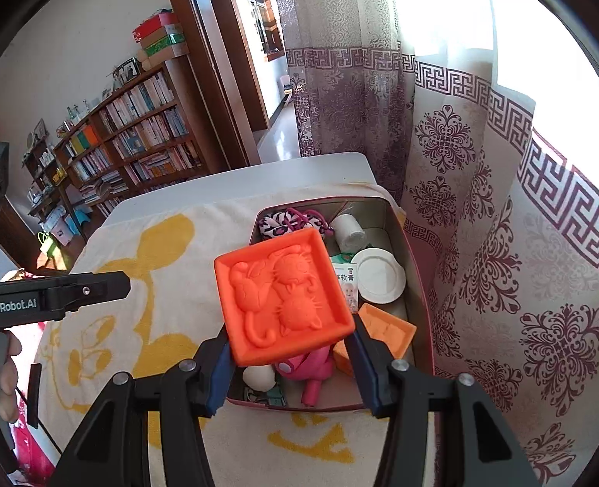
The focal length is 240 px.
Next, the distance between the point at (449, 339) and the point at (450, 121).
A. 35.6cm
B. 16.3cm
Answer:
A. 35.6cm
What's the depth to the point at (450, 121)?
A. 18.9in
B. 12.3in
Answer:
B. 12.3in
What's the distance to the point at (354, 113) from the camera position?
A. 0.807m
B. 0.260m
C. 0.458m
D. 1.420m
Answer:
C. 0.458m
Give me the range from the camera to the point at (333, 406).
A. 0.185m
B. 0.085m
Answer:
A. 0.185m
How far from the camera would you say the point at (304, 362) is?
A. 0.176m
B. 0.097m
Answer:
A. 0.176m
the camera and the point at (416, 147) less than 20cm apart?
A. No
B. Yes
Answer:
A. No
